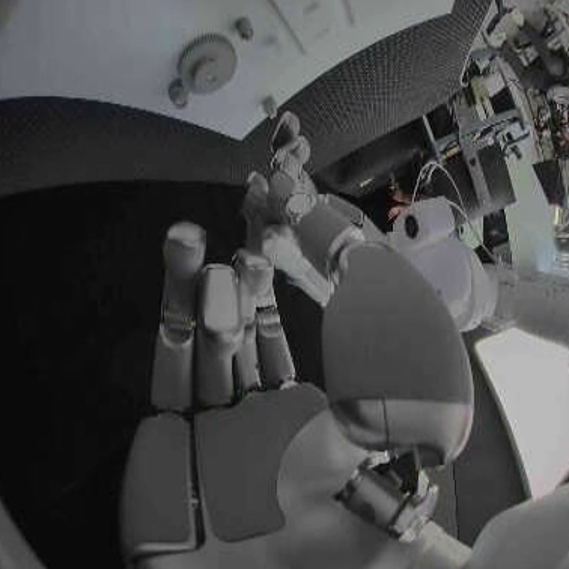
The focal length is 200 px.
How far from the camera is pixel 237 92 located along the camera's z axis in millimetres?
211

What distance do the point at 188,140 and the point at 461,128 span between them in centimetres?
122.7

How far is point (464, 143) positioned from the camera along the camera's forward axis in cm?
72.6

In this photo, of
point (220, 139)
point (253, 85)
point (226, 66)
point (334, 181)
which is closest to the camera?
point (226, 66)

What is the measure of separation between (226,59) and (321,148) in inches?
15.64

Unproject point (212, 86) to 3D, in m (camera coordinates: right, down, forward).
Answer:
(-0.077, -0.163, 0.165)

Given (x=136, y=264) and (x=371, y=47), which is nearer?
(x=371, y=47)

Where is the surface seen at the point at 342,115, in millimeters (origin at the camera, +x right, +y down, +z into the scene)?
(120, -287, 360)

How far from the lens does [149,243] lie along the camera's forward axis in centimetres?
30.8

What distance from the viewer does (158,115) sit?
0.187 metres

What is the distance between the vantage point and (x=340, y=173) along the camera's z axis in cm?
128.0

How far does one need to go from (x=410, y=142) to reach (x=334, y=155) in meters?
0.810

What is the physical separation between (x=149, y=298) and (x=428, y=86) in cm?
67.0

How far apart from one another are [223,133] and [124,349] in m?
0.308

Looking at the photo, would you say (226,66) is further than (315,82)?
No

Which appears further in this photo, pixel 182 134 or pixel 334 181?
pixel 334 181

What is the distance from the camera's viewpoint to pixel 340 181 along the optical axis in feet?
4.253

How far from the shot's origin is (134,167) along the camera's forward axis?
0.244 meters

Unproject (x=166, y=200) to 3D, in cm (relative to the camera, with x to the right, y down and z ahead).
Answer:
(-22.8, -12.5, 34.1)

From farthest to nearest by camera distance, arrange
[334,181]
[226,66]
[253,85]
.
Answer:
1. [334,181]
2. [253,85]
3. [226,66]

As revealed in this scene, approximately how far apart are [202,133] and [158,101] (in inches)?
3.89

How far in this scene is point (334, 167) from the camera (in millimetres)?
1277

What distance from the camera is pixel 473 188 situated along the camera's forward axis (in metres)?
0.797
